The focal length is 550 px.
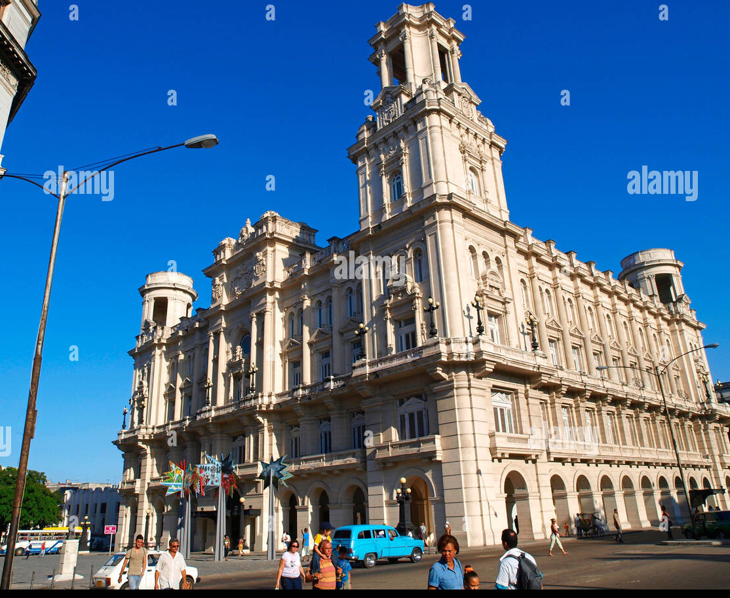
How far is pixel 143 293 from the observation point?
2861 inches

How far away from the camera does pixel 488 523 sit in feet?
103

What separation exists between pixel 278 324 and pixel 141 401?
2673 centimetres

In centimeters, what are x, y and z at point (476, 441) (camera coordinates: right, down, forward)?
(649, 833, 3235)

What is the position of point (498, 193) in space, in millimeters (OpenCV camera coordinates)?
(10596, -8400, 44015)

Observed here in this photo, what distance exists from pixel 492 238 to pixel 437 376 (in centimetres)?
1319

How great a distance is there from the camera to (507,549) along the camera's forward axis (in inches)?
290

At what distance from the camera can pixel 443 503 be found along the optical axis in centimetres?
3233

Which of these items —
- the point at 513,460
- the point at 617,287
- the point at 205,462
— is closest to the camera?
the point at 513,460

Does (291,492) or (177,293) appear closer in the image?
(291,492)

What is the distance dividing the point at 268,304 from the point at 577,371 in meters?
26.5

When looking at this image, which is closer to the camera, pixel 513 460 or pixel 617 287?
pixel 513 460

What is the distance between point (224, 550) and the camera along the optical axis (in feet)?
130

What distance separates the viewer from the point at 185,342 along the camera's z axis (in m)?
62.7

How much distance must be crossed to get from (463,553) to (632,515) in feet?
77.8

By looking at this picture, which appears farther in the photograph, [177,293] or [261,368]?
[177,293]

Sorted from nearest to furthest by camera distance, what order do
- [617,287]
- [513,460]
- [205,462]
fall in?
[513,460] → [205,462] → [617,287]

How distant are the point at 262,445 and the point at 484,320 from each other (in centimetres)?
2167

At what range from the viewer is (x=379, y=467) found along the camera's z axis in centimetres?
3598

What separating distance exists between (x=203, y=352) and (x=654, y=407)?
45890mm

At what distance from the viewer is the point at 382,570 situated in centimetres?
2431

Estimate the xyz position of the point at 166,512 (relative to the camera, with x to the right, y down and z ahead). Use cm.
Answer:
(-1997, 2150, 5602)

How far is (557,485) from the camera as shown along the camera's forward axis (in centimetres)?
3841
